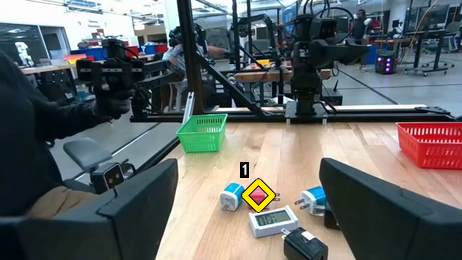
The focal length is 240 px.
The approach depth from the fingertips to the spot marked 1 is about 8.3 inches.
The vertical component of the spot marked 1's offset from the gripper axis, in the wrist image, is 6.8 inches down.
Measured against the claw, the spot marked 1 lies right.
